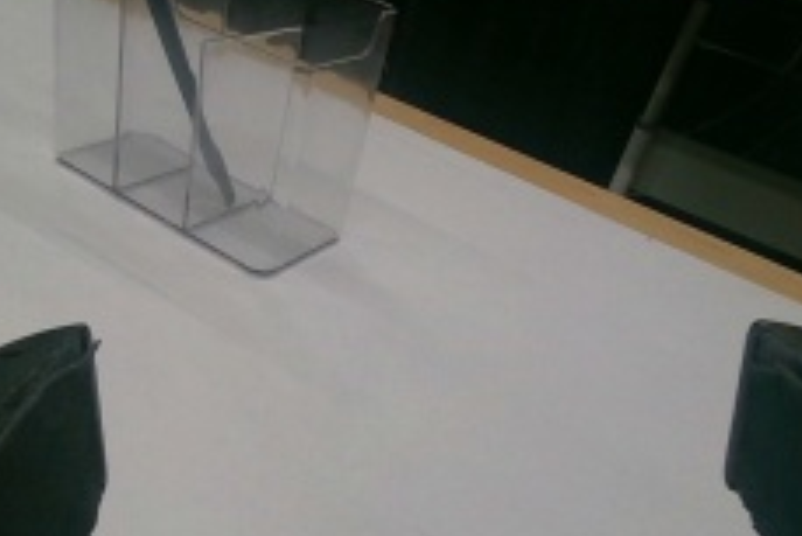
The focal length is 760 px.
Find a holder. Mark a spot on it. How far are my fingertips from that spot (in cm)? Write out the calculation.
Where the fingertips would meet: pixel (409, 356), depth ≈ 11.2 cm
Holder: pixel (218, 47), depth ≈ 26.3 cm
Forward = object depth - fingertip depth = 26.3 - 11.2 = 15.1 cm
Right of the fingertips ≈ -5.4 cm
Down from the fingertips ≈ -9.8 cm
Total distance = sqrt(forward^2 + right^2 + down^2) = sqrt(15.1^2 + (-5.4)^2 + (-9.8)^2) = 18.8 cm
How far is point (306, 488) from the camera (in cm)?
21.9
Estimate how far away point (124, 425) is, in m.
0.223
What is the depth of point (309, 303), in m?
0.298
